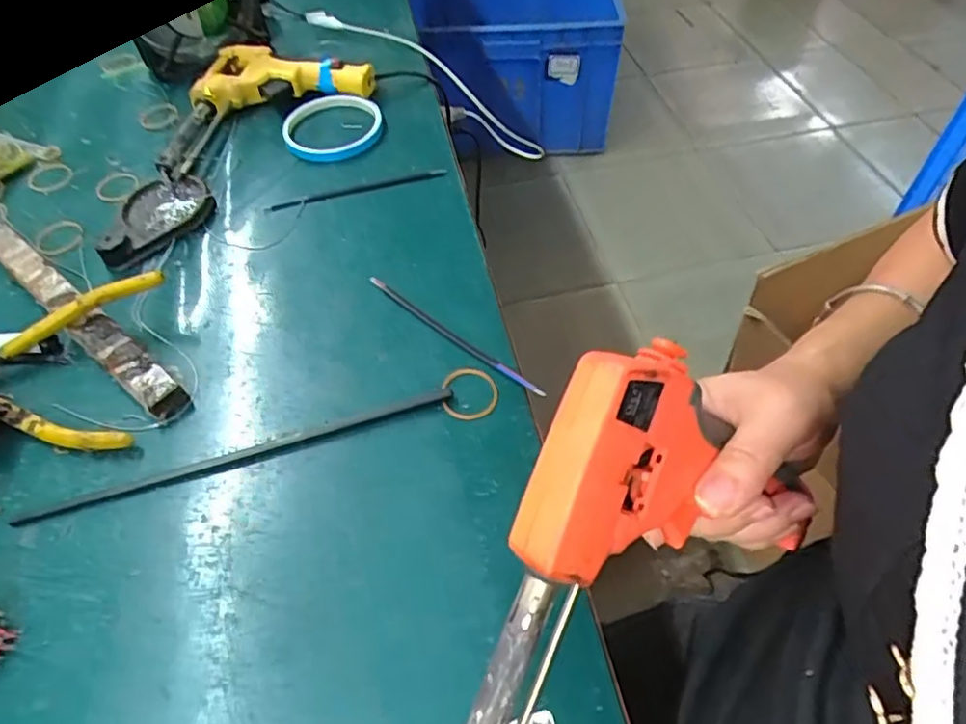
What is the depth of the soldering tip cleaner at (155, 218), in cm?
46.1
